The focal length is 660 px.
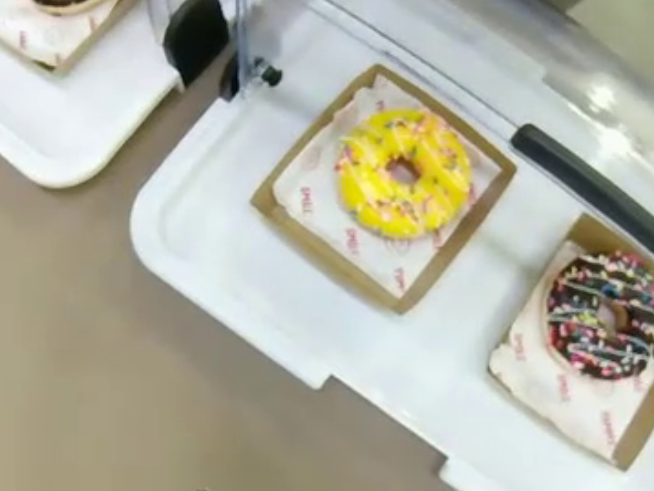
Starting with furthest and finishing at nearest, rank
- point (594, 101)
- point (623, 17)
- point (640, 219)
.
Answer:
1. point (623, 17)
2. point (594, 101)
3. point (640, 219)

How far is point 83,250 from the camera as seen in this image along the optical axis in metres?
0.461

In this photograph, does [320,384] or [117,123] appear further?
[117,123]

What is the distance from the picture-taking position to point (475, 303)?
45.8 centimetres

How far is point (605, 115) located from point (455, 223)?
0.172 m

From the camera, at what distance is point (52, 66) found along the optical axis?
0.465 meters

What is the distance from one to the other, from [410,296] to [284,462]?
14.3 cm

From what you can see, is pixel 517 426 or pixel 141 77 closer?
pixel 517 426

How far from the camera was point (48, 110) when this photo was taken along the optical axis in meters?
0.476

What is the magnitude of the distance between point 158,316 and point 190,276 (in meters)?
0.044

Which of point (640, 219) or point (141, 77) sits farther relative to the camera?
point (141, 77)

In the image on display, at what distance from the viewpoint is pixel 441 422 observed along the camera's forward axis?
17.22 inches

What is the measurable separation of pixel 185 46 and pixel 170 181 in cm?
9.7

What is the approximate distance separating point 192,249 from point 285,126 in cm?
11.2

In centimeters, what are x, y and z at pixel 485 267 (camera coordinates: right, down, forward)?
(11.3, 1.5, 46.5)

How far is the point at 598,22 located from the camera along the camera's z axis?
1.556m

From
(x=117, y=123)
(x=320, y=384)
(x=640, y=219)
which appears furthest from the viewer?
(x=117, y=123)

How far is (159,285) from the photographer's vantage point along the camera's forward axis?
18.03 inches

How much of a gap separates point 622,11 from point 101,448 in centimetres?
166.5

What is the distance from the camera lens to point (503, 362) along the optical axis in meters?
0.427

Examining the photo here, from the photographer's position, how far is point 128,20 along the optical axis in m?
0.496

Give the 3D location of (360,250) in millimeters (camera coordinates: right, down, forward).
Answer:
(23, 4, 463)

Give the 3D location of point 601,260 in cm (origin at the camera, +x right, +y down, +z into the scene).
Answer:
(19.2, 0.7, 43.7)
